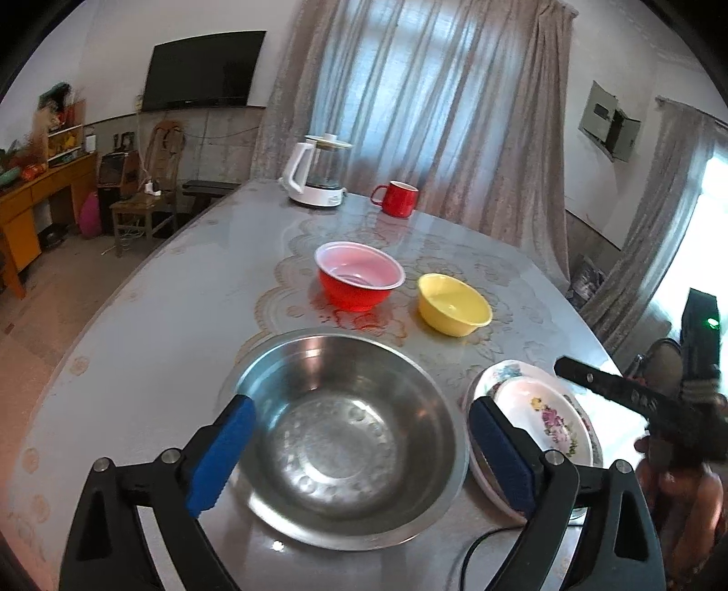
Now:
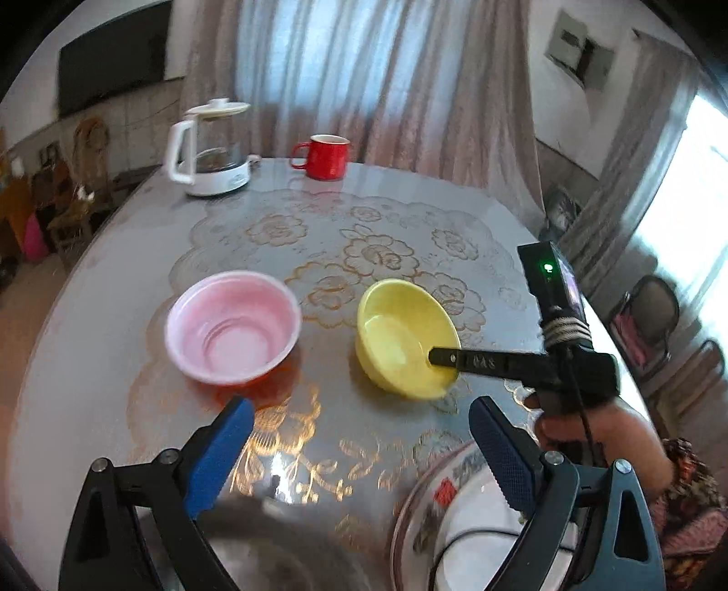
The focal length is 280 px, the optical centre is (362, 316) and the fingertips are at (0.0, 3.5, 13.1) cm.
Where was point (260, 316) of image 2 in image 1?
[373, 272]
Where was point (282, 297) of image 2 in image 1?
[390, 263]
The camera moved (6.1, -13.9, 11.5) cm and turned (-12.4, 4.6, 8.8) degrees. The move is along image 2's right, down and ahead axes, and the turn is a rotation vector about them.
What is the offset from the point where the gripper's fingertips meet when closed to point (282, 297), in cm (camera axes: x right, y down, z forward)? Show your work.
In image 1: (390, 263)
Lens distortion: small
Without the rotation = (390, 263) rotated by (12.4, -4.6, -8.8) degrees = (355, 195)
Shift in y = 195 - 297 = -102 px
Pixels from centre = 195 - 316 = -121 px
Depth = (focal length × move down - pixels from centre × move ahead) / shift = (280 × (-13.9) - (-121) × 11.5) / (-102) = (-3892 - (-1391.5)) / (-102) = -2500.5 / (-102) = 24.5 cm
Right of the camera ≈ -7.2 cm
Down from the camera ≈ -1.7 cm
From the fingertips = (right, down, depth) - fingertips = (-7.2, -1.7, 24.5) - (0.0, 3.5, 13.1) = (-7.2, -5.2, 11.4) cm
Would closing now pinch that exact spot? no
